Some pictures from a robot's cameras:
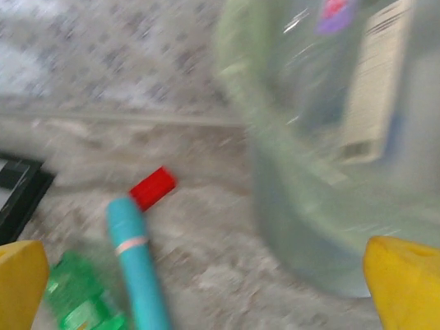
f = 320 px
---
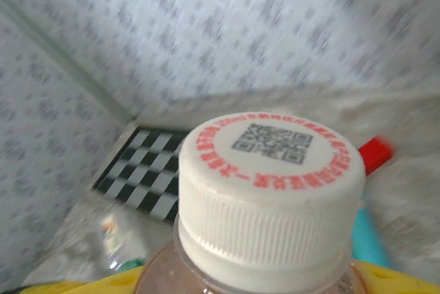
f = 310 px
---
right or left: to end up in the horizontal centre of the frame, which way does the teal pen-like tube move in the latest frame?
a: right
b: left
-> b: left
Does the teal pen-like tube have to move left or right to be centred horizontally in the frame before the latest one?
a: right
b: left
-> a: right
